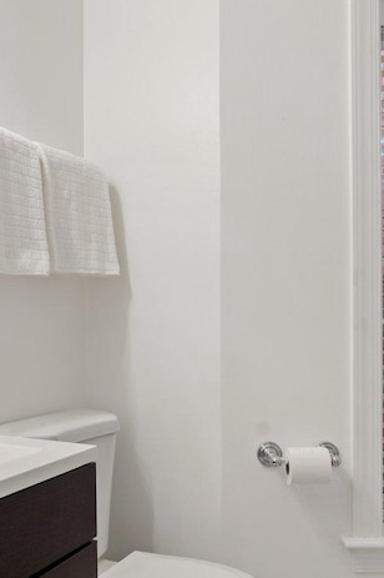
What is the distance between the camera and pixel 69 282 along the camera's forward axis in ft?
6.35

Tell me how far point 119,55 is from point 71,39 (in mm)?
153

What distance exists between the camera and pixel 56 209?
5.51 feet

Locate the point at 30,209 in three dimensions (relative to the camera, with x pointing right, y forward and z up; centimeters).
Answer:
(-39, 154, 19)

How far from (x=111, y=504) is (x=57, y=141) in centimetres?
111

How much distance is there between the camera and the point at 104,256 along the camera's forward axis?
1.84 metres

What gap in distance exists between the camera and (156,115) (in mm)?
1941

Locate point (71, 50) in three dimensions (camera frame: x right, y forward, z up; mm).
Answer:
(-373, 1975, 731)

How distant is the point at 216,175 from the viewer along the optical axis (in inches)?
72.9

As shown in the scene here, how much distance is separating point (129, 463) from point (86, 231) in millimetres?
713

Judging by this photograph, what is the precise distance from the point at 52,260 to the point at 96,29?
83cm

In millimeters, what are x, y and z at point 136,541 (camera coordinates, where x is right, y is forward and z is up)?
(-169, 1915, -757)

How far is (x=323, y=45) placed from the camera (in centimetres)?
187

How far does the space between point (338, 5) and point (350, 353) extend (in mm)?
980

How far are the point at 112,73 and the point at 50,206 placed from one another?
0.60m

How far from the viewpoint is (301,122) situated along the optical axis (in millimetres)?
1870

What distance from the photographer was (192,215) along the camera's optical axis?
1.89m

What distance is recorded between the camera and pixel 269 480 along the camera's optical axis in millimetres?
1836
